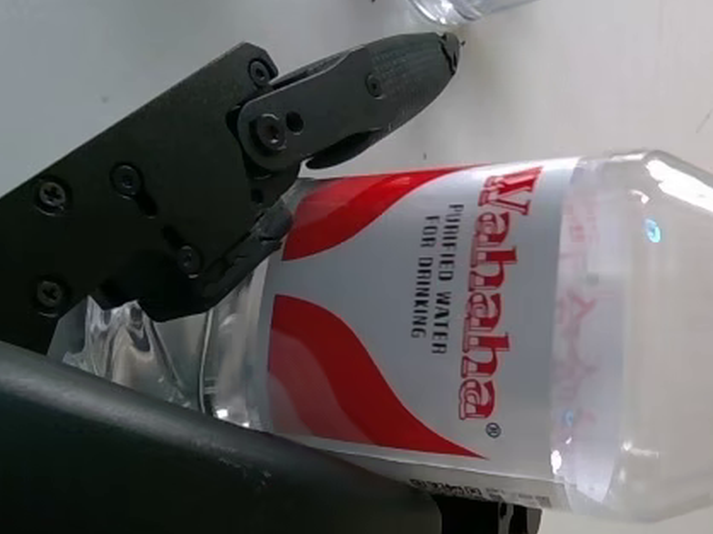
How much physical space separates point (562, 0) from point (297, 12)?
19.9cm

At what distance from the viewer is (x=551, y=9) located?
13.99 inches

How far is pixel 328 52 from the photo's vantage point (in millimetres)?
233

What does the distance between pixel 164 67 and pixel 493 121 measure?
0.549 ft

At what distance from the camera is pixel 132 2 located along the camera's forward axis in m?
0.181

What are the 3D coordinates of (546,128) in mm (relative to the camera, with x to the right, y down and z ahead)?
(97, -70, 343)

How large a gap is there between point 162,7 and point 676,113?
1.324 ft

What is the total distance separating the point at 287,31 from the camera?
0.720 feet

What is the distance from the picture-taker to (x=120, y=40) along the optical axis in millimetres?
178

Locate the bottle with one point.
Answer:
(519,342)

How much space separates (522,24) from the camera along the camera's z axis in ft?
1.092

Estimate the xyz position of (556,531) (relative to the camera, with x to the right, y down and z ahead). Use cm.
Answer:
(10.7, 14.1, 34.2)

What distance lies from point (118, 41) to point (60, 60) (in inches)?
0.67

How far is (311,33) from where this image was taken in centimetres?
22.7

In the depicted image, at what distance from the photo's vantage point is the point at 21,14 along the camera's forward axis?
16.1 cm
